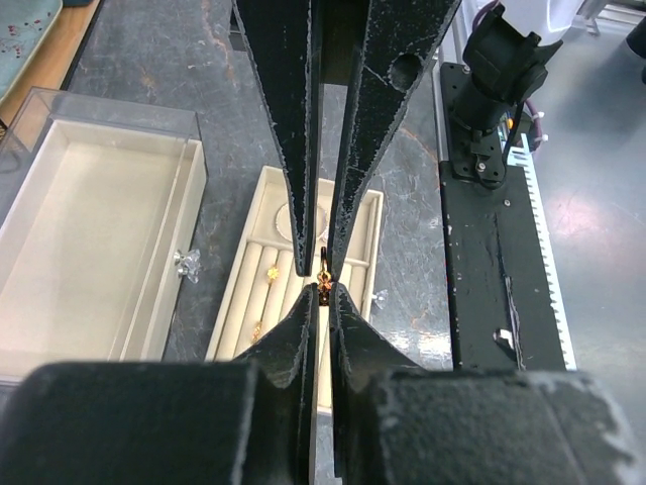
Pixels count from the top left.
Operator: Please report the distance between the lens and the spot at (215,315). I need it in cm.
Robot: ~37.4 cm.
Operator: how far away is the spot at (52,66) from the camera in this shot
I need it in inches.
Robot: ~17.7 in.
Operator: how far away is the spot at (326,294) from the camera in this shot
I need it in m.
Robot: ~0.137 m.
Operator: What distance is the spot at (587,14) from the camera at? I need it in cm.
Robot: ~67.8 cm.
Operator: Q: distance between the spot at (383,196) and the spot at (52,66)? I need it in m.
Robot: ~0.406 m.
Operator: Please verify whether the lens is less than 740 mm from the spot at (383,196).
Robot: Yes.
